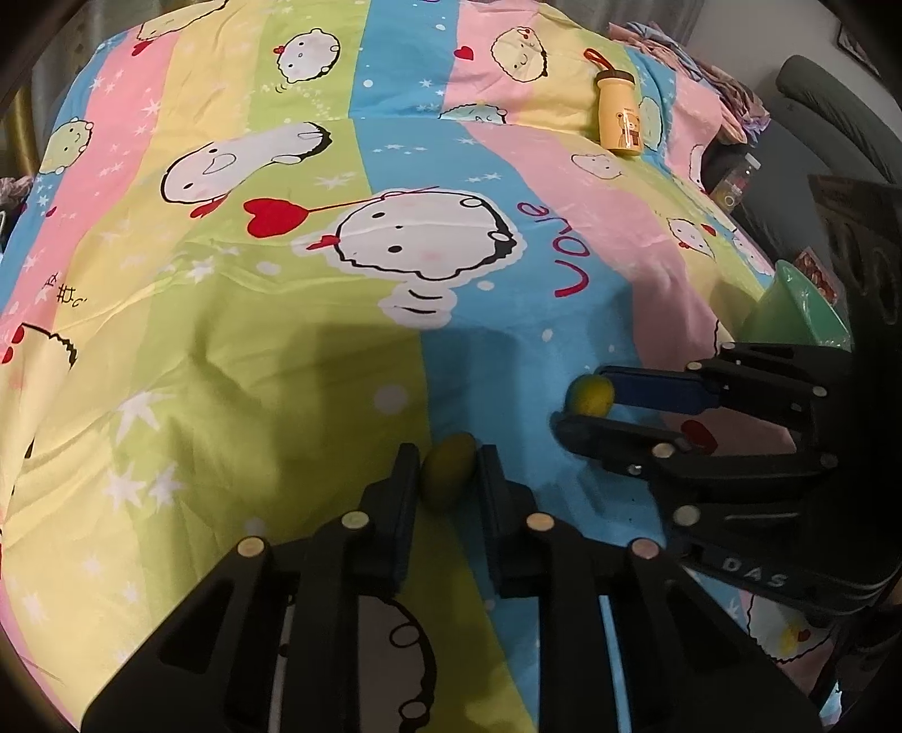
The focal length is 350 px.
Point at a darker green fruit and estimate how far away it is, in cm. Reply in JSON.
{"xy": [447, 471], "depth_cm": 11.2}
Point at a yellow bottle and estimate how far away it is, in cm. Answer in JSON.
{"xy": [619, 122], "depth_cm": 36.1}
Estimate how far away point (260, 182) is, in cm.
18.8
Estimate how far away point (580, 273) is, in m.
0.163
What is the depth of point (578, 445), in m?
0.129
